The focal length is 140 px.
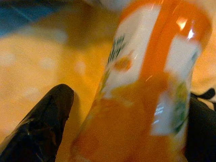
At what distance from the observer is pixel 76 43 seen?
0.118 m

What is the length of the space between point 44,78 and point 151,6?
8.8cm

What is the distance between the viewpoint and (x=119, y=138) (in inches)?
2.54

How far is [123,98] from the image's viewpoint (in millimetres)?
68

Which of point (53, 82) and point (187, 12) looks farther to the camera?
point (53, 82)

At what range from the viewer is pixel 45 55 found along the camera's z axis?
0.360 feet

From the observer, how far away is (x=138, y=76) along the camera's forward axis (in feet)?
0.227

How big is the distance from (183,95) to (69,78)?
8.1 centimetres

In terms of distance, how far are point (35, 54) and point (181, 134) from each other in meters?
0.113

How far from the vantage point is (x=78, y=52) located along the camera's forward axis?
0.384ft

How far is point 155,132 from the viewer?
64 millimetres

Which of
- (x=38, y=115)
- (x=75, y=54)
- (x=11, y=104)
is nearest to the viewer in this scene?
(x=38, y=115)

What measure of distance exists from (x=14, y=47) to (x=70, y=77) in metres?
0.049

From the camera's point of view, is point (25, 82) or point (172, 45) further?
point (25, 82)

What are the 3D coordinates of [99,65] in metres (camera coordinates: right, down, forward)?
(-0.007, -0.012, 0.116)

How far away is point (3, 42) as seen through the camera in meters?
0.105

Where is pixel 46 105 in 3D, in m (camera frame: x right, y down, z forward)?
(-0.031, 0.013, 0.070)
